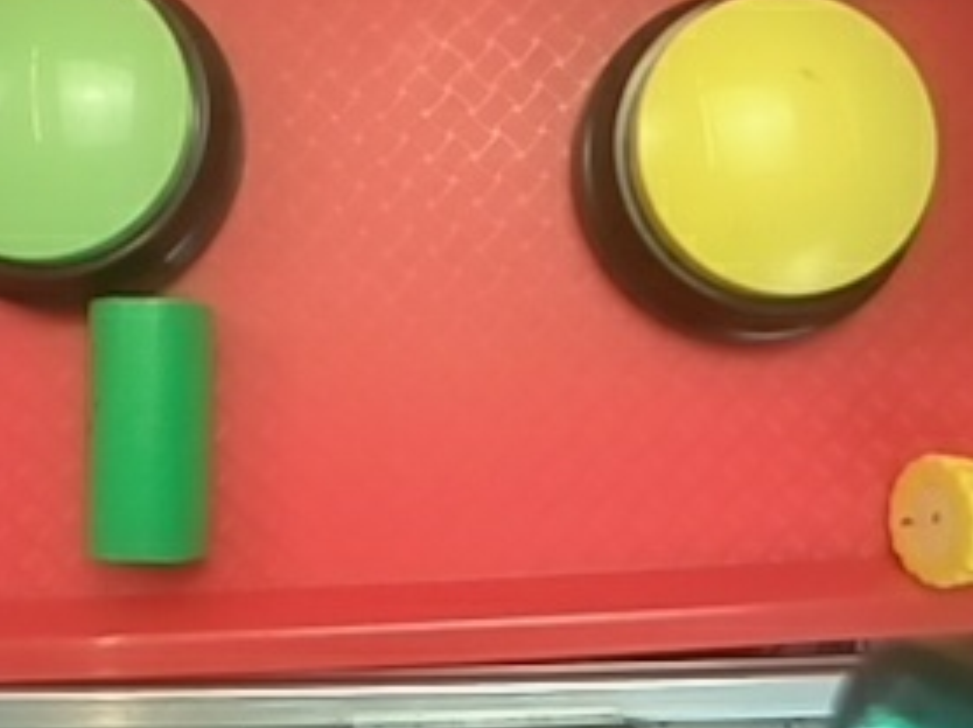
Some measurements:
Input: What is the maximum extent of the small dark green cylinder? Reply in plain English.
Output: Maybe 6.2cm.
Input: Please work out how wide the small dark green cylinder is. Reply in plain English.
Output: Close to 2.8cm.
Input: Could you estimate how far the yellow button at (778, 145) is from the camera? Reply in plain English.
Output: Its depth is about 26.6cm.
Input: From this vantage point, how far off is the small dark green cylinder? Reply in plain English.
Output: About 26.8cm.
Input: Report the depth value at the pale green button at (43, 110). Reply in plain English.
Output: Approximately 26.4cm.
